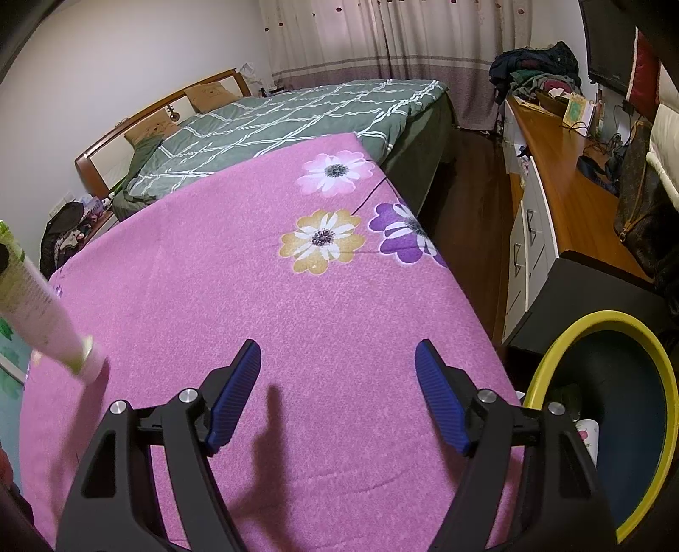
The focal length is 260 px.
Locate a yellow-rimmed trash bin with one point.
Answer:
[637,339]

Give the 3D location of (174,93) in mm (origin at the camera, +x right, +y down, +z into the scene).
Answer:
(-1474, -1670, 1568)

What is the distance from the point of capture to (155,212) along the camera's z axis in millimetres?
269

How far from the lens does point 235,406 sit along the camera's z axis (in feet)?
0.27

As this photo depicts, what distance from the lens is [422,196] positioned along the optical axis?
100.2cm

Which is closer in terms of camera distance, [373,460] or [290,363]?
[373,460]

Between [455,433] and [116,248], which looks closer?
[455,433]

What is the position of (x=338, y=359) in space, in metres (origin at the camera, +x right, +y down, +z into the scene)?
(0.001, 0.042, 0.129)

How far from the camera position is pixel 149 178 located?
1.13 meters

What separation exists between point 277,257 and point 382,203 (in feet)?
0.29

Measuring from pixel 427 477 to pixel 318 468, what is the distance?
0.05m

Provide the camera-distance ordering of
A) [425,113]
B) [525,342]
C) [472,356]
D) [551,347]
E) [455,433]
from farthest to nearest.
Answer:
[425,113] → [525,342] → [551,347] → [472,356] → [455,433]

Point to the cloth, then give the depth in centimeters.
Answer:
[255, 297], 16.6 centimeters

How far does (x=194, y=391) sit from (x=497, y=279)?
1231 mm

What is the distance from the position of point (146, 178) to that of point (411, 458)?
1.74 metres

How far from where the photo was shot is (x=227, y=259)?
0.645ft

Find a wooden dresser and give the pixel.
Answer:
(560,191)

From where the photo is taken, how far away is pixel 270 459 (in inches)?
3.91

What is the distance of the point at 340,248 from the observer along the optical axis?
178 mm

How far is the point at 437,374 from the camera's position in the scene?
0.09 m
